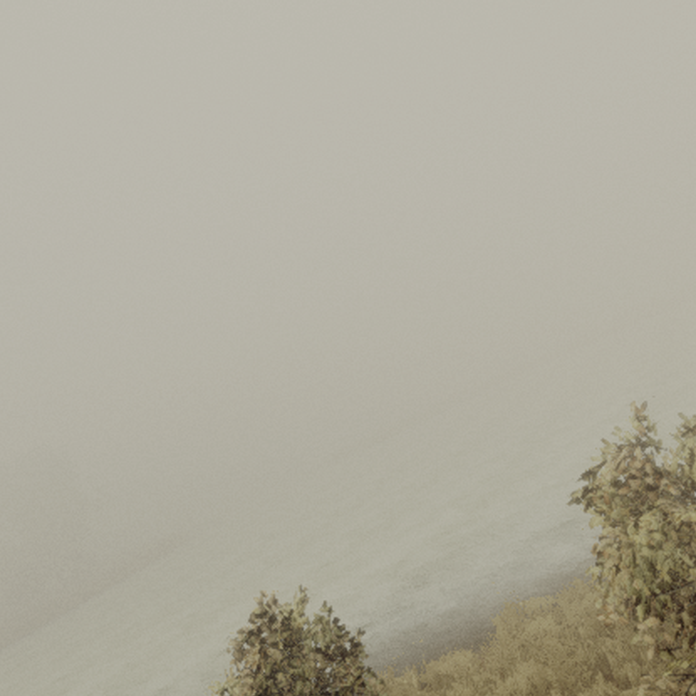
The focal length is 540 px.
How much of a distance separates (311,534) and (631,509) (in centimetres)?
2405

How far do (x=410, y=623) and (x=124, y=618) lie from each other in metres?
22.7

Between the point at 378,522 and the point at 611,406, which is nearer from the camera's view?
the point at 378,522

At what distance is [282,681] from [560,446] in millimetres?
18061

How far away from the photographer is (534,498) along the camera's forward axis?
16.8 m

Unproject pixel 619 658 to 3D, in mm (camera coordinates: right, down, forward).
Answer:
(3417, 3930, 6990)

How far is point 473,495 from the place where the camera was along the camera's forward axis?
20928 mm

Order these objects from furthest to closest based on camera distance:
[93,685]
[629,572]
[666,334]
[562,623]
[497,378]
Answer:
[497,378], [666,334], [93,685], [562,623], [629,572]

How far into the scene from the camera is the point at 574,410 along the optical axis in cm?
3002

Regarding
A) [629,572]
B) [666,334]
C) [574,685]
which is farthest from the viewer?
[666,334]

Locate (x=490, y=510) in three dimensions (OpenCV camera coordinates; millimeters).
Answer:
(4609, 5330, 17754)

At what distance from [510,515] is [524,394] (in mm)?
32821

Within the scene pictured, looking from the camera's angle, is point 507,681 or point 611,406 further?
point 611,406

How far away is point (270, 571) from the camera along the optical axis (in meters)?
24.0

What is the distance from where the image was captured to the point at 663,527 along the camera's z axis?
18.5 ft

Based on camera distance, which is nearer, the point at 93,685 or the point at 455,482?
the point at 93,685

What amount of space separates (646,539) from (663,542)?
224 mm
